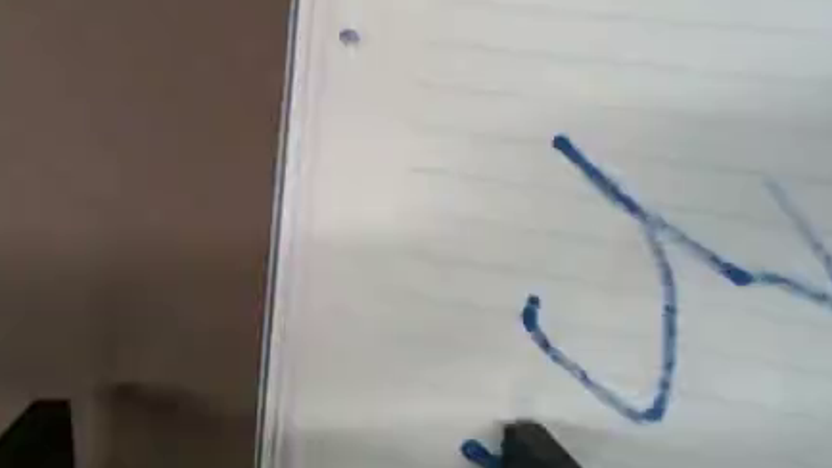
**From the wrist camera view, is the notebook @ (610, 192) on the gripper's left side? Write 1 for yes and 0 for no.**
0

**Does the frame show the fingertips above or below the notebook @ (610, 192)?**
below

